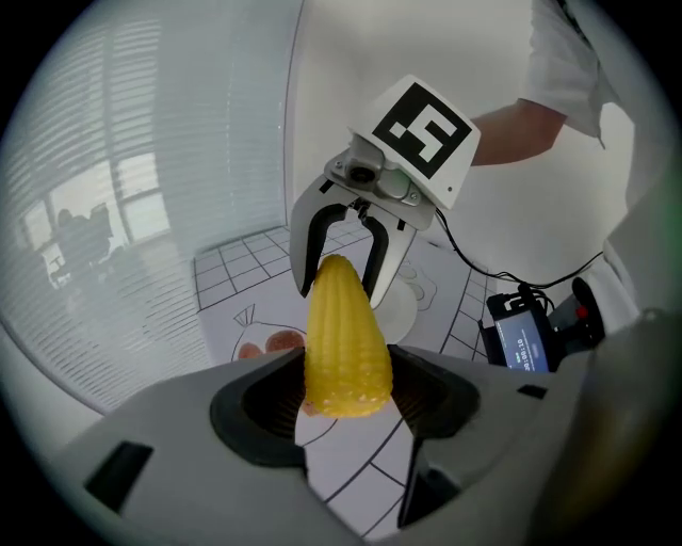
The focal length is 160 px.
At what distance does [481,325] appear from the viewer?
228 millimetres

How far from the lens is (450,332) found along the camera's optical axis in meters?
0.222

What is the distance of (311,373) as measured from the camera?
0.072 m

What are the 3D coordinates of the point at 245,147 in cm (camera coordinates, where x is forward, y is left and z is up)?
(31.4, 24.9, 31.5)

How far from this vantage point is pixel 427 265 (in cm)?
37.5

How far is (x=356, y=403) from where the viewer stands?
6.0 cm

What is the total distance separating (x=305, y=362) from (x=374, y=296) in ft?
0.292

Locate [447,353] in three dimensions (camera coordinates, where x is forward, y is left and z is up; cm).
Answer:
(19.2, -14.9, -11.9)

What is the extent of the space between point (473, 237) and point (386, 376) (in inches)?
19.88

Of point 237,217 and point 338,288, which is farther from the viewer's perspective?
point 237,217

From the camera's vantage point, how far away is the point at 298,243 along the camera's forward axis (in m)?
0.137

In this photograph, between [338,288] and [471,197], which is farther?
[471,197]

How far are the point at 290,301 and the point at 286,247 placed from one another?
18.3 cm

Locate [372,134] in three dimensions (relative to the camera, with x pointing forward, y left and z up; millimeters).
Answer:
(91, -20, 94)

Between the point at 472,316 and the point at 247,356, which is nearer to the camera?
the point at 247,356

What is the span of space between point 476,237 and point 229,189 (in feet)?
2.281

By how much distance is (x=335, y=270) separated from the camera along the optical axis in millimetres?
127

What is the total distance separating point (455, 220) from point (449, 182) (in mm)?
419

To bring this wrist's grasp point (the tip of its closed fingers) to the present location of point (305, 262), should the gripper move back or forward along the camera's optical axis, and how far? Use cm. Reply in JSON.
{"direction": "forward", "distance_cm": 3.1}

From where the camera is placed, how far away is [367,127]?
0.292 ft

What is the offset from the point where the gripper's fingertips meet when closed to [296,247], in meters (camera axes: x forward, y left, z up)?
(0.028, 0.049, 0.074)

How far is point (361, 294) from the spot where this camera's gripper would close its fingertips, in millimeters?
37

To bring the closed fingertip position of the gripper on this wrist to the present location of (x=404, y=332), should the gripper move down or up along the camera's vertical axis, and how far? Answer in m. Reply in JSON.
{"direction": "down", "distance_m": 0.033}

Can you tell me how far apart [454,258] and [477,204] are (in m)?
0.174

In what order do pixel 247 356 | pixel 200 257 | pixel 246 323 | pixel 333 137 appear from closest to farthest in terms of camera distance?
pixel 247 356
pixel 246 323
pixel 200 257
pixel 333 137

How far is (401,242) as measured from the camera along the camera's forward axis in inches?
5.38

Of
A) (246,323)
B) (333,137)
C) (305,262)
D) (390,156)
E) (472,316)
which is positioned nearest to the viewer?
(390,156)
